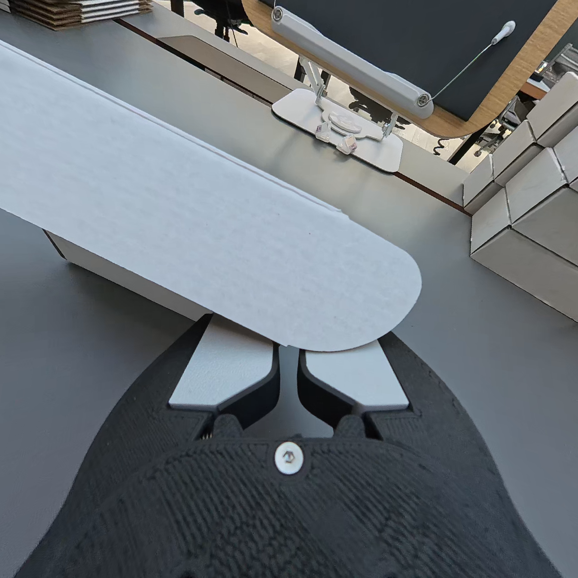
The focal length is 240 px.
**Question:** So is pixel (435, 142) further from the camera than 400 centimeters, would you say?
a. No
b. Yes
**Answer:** a.

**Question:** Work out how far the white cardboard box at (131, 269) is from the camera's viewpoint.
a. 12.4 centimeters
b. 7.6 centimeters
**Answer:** b.

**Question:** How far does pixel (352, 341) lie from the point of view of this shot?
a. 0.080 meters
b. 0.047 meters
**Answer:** a.

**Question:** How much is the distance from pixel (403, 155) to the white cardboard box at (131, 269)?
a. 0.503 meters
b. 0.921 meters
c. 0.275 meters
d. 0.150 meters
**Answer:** a.

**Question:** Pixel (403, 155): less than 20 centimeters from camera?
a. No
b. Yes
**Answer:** a.

